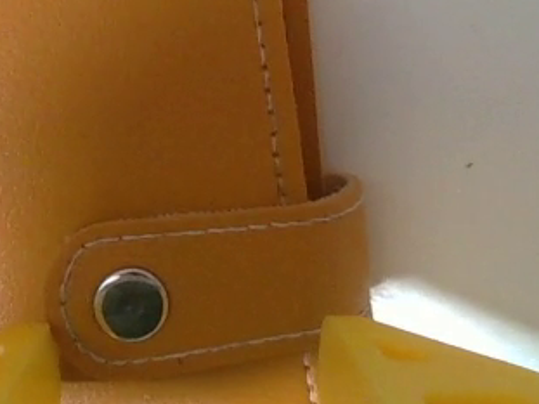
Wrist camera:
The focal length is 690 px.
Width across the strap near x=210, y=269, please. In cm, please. About 2.0cm
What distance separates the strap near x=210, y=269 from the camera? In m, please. About 0.086m
